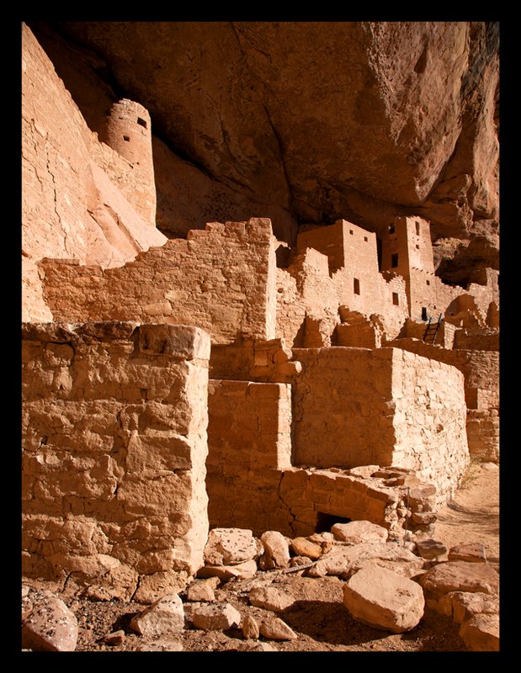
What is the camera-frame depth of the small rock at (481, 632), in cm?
194.0
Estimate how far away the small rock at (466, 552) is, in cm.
298.8
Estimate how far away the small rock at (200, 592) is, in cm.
240.2
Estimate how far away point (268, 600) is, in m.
2.432
